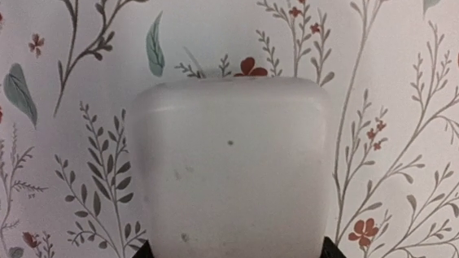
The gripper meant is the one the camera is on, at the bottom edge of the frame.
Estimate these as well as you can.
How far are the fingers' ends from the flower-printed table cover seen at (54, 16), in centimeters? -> 12.9 cm, roughly.
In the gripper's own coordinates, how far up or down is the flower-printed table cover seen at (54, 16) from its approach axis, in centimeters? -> The gripper should go 8.2 cm up.
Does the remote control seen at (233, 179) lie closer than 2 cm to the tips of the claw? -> No
